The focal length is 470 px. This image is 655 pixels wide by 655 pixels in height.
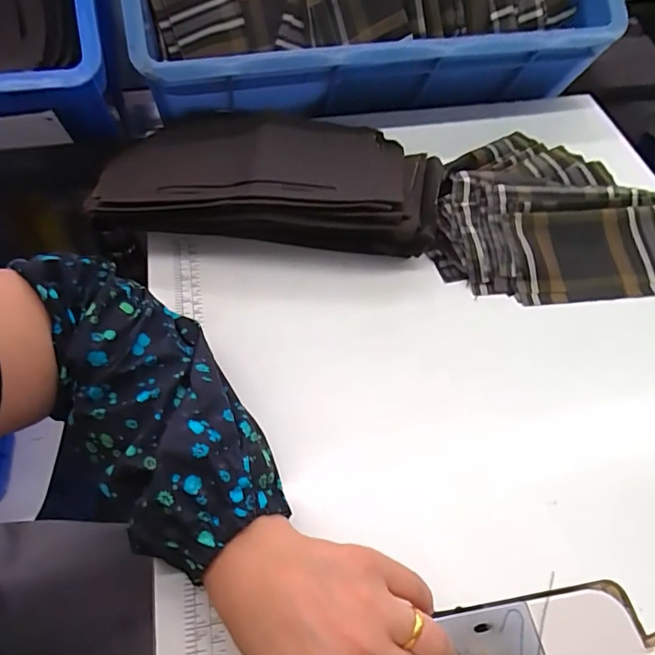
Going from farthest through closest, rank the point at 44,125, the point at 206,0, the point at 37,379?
the point at 206,0 > the point at 44,125 > the point at 37,379

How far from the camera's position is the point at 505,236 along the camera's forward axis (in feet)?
1.483

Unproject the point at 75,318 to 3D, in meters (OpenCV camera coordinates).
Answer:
(-0.158, -0.004, 0.288)

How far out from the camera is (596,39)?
571 mm

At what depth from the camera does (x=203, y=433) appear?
25.5 centimetres

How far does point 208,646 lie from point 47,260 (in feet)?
0.843

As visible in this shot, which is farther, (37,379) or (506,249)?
(506,249)

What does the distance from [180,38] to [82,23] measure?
0.108 metres

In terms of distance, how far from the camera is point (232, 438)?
0.269 m

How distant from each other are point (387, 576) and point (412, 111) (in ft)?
1.733

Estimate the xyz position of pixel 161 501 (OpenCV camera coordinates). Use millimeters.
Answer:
(-88, 93, 235)

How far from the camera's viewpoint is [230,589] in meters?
0.233

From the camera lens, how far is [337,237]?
43.2 centimetres

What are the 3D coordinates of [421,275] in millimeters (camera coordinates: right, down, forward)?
(84, -43, 441)

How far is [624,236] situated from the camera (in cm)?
46.6

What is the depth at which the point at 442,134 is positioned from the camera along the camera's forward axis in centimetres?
58.2

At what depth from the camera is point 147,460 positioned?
263 millimetres

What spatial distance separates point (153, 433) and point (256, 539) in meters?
0.086

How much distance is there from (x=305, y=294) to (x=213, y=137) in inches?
7.67

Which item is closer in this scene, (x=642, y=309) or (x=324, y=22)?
(x=642, y=309)

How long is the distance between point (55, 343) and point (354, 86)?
1.422 ft

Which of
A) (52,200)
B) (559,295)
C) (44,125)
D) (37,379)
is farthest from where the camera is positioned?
(52,200)

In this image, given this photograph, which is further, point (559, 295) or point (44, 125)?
point (44, 125)
